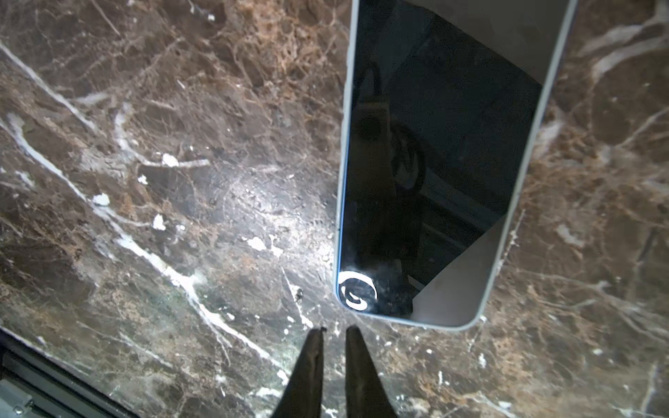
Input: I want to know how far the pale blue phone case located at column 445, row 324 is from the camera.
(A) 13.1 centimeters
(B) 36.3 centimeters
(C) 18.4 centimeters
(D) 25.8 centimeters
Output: (A) 13.1 centimeters
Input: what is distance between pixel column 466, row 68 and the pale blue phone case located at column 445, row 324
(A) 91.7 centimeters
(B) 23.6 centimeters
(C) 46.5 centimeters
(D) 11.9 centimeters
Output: (D) 11.9 centimeters
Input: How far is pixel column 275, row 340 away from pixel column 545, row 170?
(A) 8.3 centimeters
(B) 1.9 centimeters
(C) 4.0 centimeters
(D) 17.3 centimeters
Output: (D) 17.3 centimeters
